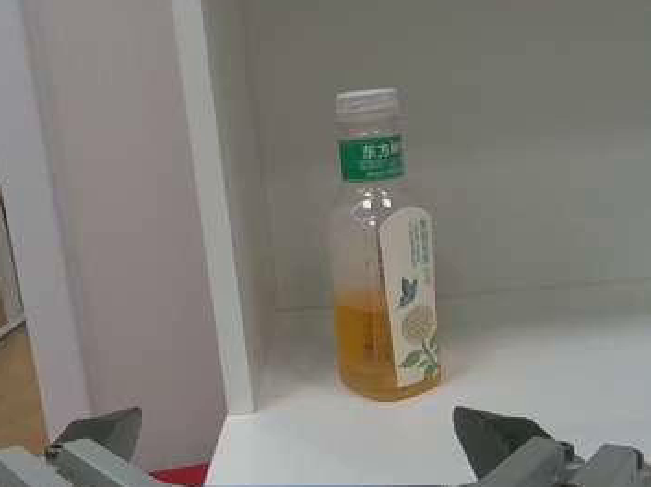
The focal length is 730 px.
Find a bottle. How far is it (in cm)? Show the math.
Pixel: (380, 233)
Opposite edges: (370, 91), (392, 399)
Apparent size = √((392 − 370)² + (399 − 91)²) = 309 px
Actual size ≈ 20.1 cm
Distance from the camera = focal length × actual size / apparent size = 730 × 20.1 / 309 = 47.5 cm
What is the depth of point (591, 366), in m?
0.508
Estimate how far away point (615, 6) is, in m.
0.635
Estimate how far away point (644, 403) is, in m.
0.440
